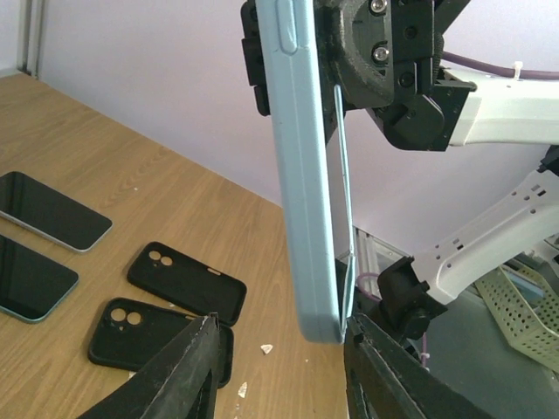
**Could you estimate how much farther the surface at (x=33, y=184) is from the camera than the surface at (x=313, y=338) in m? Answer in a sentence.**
The difference in camera distance, the surface at (x=33, y=184) minus the surface at (x=313, y=338), is 0.348 m.

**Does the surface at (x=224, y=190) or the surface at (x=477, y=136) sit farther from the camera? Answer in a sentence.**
Measured from the camera, the farther of the surface at (x=224, y=190) and the surface at (x=477, y=136) is the surface at (x=224, y=190).

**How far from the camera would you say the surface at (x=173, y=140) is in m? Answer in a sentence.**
The camera is separated from the surface at (x=173, y=140) by 0.733 m.

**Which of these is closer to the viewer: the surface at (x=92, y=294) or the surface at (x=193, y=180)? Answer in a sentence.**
Comparing the surface at (x=92, y=294) with the surface at (x=193, y=180), the nearer to the camera is the surface at (x=92, y=294).

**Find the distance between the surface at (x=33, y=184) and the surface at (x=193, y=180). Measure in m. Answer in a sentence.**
Measured point to point, the surface at (x=33, y=184) and the surface at (x=193, y=180) are 0.256 m apart.

